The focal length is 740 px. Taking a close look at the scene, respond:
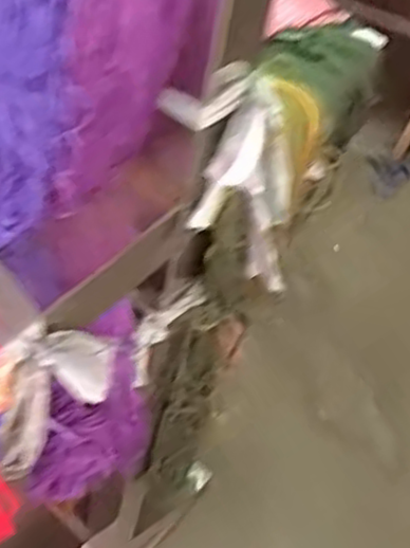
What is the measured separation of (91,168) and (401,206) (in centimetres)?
156.6

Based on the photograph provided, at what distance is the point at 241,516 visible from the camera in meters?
1.344

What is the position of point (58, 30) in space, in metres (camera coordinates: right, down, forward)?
(-0.069, -0.113, 0.344)

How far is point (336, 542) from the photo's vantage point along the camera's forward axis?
1361 millimetres

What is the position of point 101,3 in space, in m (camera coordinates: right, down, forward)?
(-0.047, -0.123, 0.340)

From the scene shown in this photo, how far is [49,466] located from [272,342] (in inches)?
44.38

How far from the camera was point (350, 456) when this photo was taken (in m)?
1.523

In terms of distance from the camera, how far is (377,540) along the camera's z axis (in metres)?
1.390

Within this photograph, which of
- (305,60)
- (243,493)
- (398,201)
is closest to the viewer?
(305,60)

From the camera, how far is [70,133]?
0.382m

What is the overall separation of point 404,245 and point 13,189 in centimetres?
155.5

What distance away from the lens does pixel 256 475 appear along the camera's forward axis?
1.414 meters

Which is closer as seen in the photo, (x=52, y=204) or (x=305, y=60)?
(x=52, y=204)

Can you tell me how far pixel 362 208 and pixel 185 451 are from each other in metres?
1.180

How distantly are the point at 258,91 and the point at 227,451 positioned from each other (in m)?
1.098

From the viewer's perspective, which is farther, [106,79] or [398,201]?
[398,201]

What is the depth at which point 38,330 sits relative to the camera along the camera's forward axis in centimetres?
38.8

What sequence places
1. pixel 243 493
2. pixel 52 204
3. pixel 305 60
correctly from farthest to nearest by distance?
1. pixel 243 493
2. pixel 305 60
3. pixel 52 204

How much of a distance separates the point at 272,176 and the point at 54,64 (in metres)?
0.150

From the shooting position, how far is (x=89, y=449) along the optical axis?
21.70 inches

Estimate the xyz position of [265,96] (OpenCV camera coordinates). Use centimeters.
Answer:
(3.3, -9.8, 42.0)

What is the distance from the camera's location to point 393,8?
1968 millimetres
